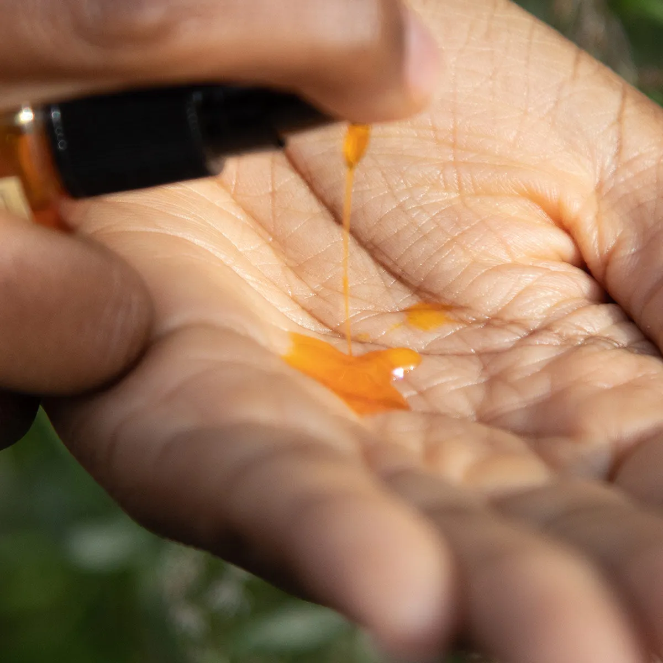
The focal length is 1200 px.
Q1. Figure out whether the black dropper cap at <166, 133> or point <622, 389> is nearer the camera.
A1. The black dropper cap at <166, 133> is closest.

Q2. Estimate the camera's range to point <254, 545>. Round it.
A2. It's 16 cm away.

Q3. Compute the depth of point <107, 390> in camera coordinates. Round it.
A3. Roughly 20 cm from the viewpoint.

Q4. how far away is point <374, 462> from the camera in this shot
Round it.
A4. That's 18 cm.

